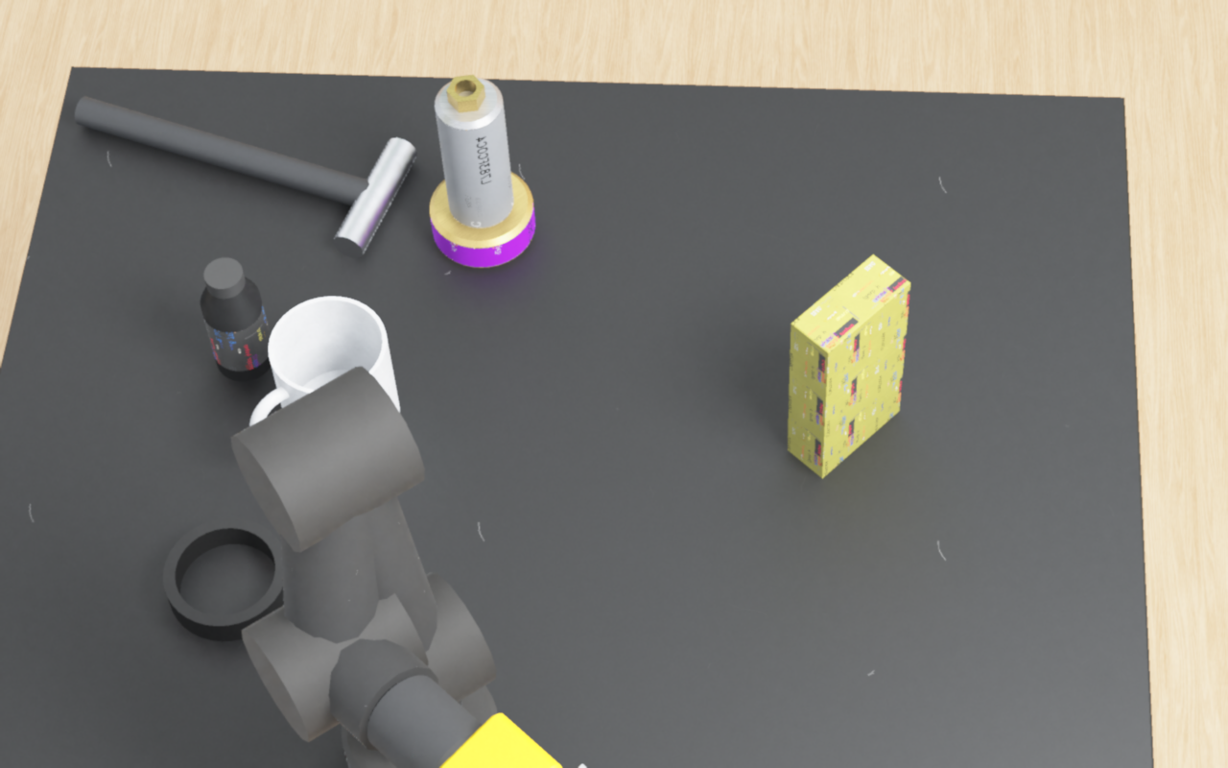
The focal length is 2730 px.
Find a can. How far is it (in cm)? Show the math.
Pixel: (476, 158)
Endpoints: (443, 158), (507, 149)
Apparent size = sqrt((507 - 443)**2 + (158 - 149)**2) = 65 px
True size ~ 5.1 cm
Depth = focal length * true size / apparent size = 2730 * 5.1 / 65 = 214.2 cm
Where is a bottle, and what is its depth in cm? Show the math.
Pixel: (235, 321)
Endpoints: (207, 326), (264, 311)
Apparent size = sqrt((264 - 207)**2 + (326 - 311)**2) = 59 px
True size ~ 4.6 cm
Depth = focal length * true size / apparent size = 2730 * 4.6 / 59 = 212.8 cm
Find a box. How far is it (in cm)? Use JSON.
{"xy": [847, 365], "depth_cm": 201.6}
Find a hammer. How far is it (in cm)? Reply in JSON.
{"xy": [269, 166], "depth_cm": 228.2}
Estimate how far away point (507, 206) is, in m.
2.213
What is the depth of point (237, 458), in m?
1.781
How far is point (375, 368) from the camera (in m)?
2.071
